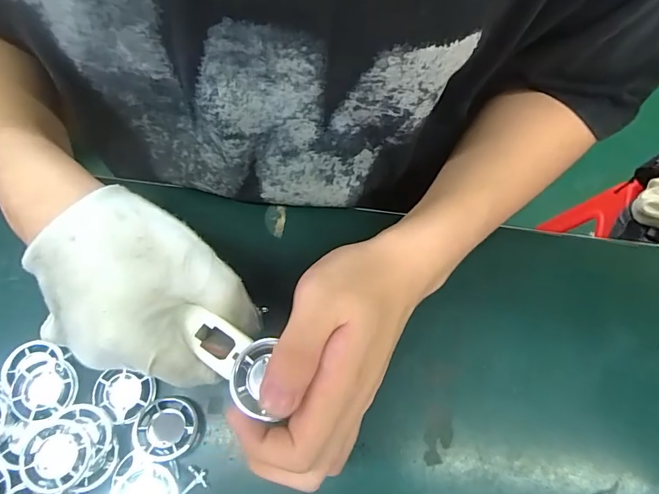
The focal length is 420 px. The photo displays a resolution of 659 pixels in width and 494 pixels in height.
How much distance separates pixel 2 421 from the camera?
0.819ft

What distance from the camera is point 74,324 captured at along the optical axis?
0.636 feet

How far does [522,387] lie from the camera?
0.29 meters

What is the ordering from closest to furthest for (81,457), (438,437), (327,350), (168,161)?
1. (327,350)
2. (81,457)
3. (438,437)
4. (168,161)

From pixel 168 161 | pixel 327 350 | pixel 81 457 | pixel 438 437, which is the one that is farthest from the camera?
pixel 168 161

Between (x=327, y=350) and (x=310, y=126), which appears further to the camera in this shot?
(x=310, y=126)

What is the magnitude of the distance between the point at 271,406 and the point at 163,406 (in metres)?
0.12

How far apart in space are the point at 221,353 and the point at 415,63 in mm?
180

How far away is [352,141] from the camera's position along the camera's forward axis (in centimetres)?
29.2

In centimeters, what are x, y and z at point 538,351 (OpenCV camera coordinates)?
(15.1, 7.6, 30.4)

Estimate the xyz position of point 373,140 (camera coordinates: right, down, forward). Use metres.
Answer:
(0.030, -0.074, 0.295)

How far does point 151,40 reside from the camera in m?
0.21

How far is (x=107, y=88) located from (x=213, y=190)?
3.84 inches

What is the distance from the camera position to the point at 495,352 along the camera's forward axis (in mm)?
299

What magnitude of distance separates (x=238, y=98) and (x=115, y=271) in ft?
0.40

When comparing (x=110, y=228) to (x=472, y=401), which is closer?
(x=110, y=228)

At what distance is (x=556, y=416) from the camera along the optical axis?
28.8cm

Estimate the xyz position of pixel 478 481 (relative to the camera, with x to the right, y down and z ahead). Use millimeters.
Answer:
(97, 154, 272)

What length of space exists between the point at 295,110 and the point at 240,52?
5.2 centimetres

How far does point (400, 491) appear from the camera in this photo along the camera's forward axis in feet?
0.86

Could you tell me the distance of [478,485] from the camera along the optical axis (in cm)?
27.1

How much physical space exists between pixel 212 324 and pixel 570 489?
255mm

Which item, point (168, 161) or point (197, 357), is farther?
point (168, 161)
